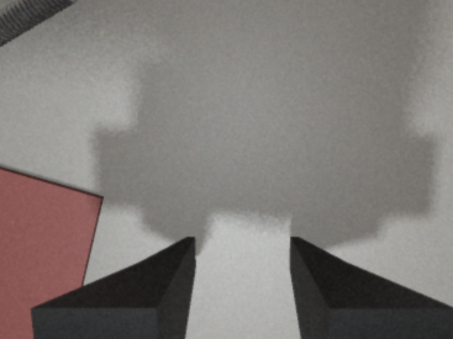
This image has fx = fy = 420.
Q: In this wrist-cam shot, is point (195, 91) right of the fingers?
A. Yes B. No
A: B. No
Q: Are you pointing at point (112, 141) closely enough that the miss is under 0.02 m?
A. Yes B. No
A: B. No
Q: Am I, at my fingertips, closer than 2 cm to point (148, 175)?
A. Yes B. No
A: B. No
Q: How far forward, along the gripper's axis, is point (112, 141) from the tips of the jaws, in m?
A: 0.006 m
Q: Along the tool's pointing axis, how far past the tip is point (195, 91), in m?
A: 0.005 m
